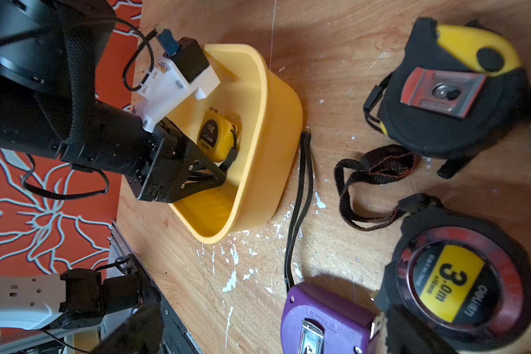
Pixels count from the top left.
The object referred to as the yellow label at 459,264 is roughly 3 cm long.
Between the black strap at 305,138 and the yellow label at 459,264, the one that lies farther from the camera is the black strap.
